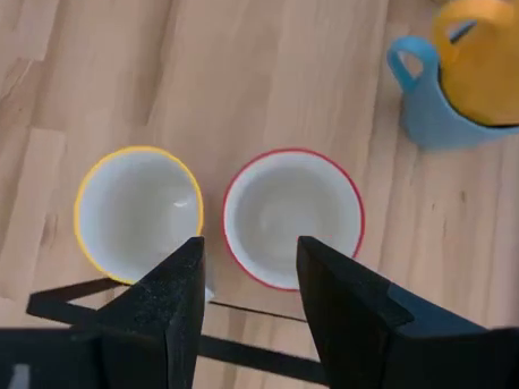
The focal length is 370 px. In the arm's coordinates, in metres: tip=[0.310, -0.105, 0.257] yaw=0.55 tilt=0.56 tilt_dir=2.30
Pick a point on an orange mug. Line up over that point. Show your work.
Orange mug: pixel (513, 65)
Going straight down, the gripper lands at: (258, 252)
Gap right in the picture ≈ 0.145 m
Gap up in the picture ≈ 0.103 m
Picture right, in the arm's axes = (cos(yaw), sin(yaw)) = (cos(0.55), sin(0.55)) = (0.853, 0.523)
Picture up, in the arm's axes = (-sin(yaw), cos(yaw)) = (-0.523, 0.853)
Move = gap right × picture right + gap up × picture up = 0.145 × (0.853, 0.523) + 0.103 × (-0.523, 0.853) = (0.070, 0.164) m
Target = tip + move = (0.310, -0.105) + (0.070, 0.164) = (0.380, 0.059) m
Distance to move = √(0.070² + 0.164²) = 0.178 m
Lined up to begin with (within 0.02 m)? 0.178 ≥ 0.02, so no
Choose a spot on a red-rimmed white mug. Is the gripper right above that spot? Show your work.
Red-rimmed white mug: pixel (274, 206)
Going straight down, the gripper lands at: (258, 252)
Gap right in the picture ≈ 0.014 m
Gap up in the picture ≈ 0.041 m
Picture right, in the arm's axes = (cos(yaw), sin(yaw)) = (cos(0.55), sin(0.55)) = (0.853, 0.523)
Picture up, in the arm's axes = (-sin(yaw), cos(yaw)) = (-0.523, 0.853)
Move = gap right × picture right + gap up × picture up = 0.014 × (0.853, 0.523) + 0.041 × (-0.523, 0.853) = (-0.010, 0.042) m
Target = tip + move = (0.310, -0.105) + (-0.010, 0.042) = (0.300, -0.063) m
Distance to move = √((-0.010)² + 0.042²) = 0.043 m
Lined up (within 0.02 m)? 0.043 ≥ 0.02, so no
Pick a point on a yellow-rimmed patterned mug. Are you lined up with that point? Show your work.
Yellow-rimmed patterned mug: pixel (138, 203)
Going straight down, the gripper lands at: (258, 252)
Gap right in the picture ≈ -0.097 m
Gap up in the picture ≈ 0.039 m
Picture right, in the arm's axes = (cos(yaw), sin(yaw)) = (cos(0.55), sin(0.55)) = (0.853, 0.523)
Picture up, in the arm's axes = (-sin(yaw), cos(yaw)) = (-0.523, 0.853)
Move = gap right × picture right + gap up × picture up = -0.097 × (0.853, 0.523) + 0.039 × (-0.523, 0.853) = (-0.103, -0.017) m
Target = tip + move = (0.310, -0.105) + (-0.103, -0.017) = (0.207, -0.122) m
Distance to move = √((-0.103)² + (-0.017)²) = 0.104 m
Lined up (within 0.02 m)? 0.104 ≥ 0.02, so no
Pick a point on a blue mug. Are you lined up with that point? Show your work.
Blue mug: pixel (439, 128)
Going straight down, the gripper lands at: (258, 252)
Gap right in the picture ≈ 0.148 m
Gap up in the picture ≈ 0.099 m
Picture right, in the arm's axes = (cos(yaw), sin(yaw)) = (cos(0.55), sin(0.55)) = (0.853, 0.523)
Picture up, in the arm's axes = (-sin(yaw), cos(yaw)) = (-0.523, 0.853)
Move = gap right × picture right + gap up × picture up = 0.148 × (0.853, 0.523) + 0.099 × (-0.523, 0.853) = (0.074, 0.162) m
Target = tip + move = (0.310, -0.105) + (0.074, 0.162) = (0.384, 0.057) m
Distance to move = √(0.074² + 0.162²) = 0.178 m
Lined up (within 0.02 m)? 0.178 ≥ 0.02, so no
